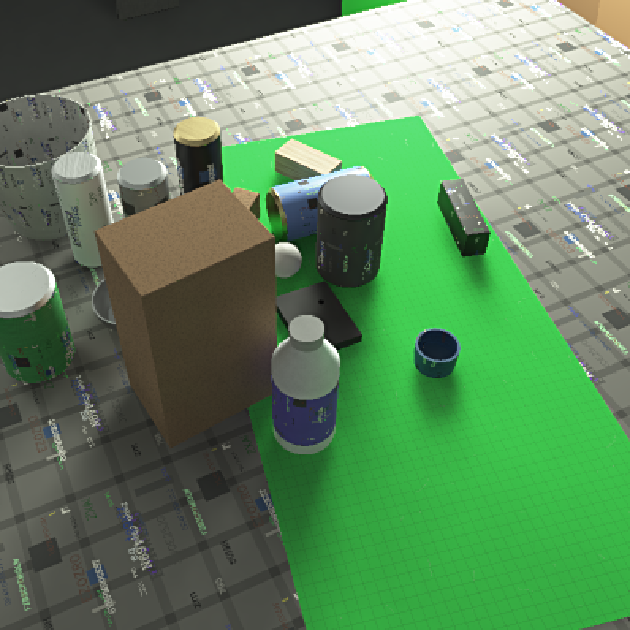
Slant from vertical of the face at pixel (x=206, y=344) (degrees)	0
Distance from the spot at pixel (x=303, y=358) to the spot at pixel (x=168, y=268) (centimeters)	14
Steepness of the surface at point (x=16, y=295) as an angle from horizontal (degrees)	0
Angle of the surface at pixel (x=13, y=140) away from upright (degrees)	6
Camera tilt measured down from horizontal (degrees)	49
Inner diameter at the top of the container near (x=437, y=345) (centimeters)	4
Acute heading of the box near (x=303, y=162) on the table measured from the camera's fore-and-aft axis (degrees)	56
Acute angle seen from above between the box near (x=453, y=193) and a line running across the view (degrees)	79
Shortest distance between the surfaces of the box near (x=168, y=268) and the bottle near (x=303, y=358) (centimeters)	2
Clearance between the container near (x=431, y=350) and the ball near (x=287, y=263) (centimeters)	16
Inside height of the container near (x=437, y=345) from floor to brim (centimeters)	2
